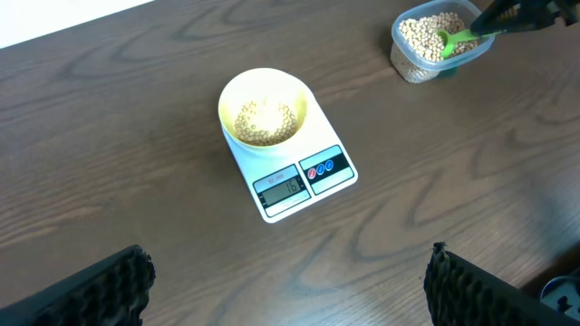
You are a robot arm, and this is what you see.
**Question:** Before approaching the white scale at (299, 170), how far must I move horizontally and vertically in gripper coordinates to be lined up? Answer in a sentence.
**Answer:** Go 0.4 inches right and 4.9 inches down.

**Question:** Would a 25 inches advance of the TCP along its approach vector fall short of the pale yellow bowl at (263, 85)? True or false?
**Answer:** False.

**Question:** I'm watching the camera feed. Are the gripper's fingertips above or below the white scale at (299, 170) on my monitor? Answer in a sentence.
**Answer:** In the image, the gripper's fingertips are below the white scale at (299, 170).

